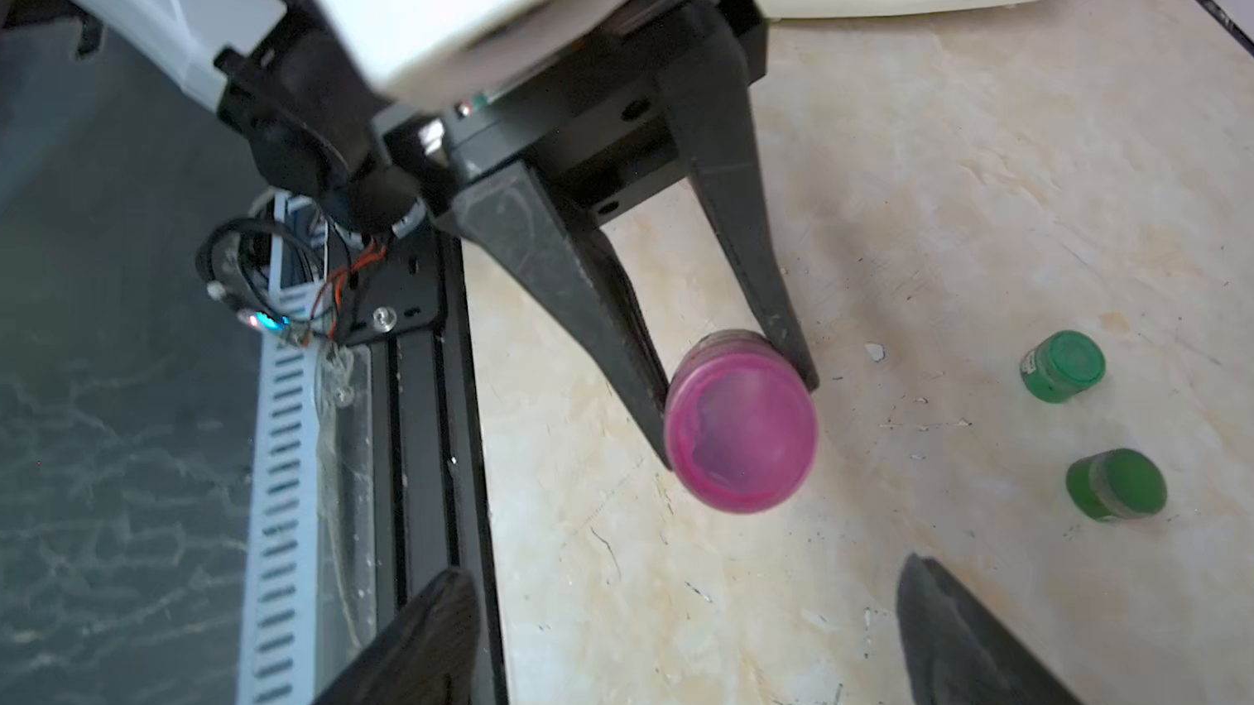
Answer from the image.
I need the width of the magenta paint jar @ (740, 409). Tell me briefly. Around 0.034 m, I'd say.
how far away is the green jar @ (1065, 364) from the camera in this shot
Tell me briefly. 0.332 m or so.
